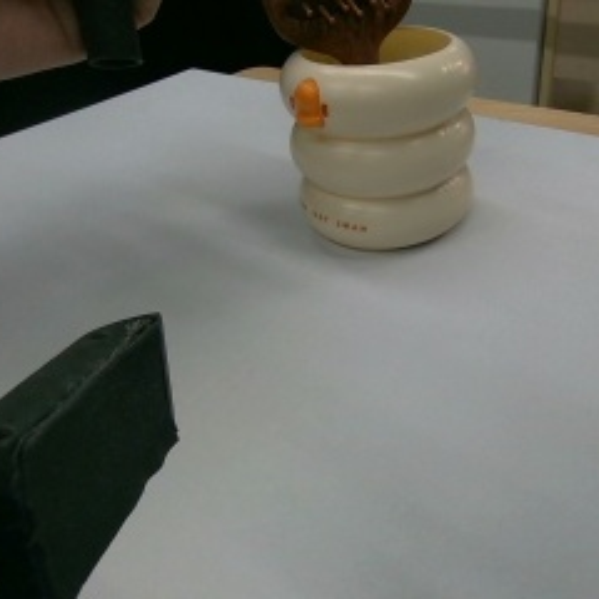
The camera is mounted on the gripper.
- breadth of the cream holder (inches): 4
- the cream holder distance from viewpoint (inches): 10
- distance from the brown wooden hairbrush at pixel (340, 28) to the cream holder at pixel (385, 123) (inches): 2
